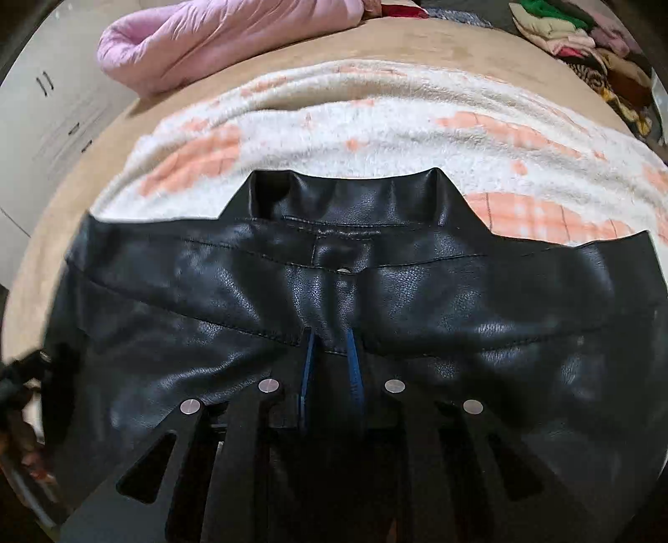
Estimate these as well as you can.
### Please report the distance between the lens and pixel (274,337). Answer in inches.
4.7 inches

### How far does the camera sit from pixel (444,293)? Answer in inches.
4.3 inches

### Give me the direct distance from pixel (382,101) to pixel (274,337). Answer in inches.
9.8 inches

### How much extra distance from the camera does pixel (382,101) have compared with pixel (450,233)? Answer in inches.
3.8 inches

### Looking at this photo, would you say pixel (302,284) is nearer to the camera than pixel (237,477)?
no

### Give an estimate of the distance between pixel (302,284) and pixel (203,283). Answer in inches.
2.2 inches

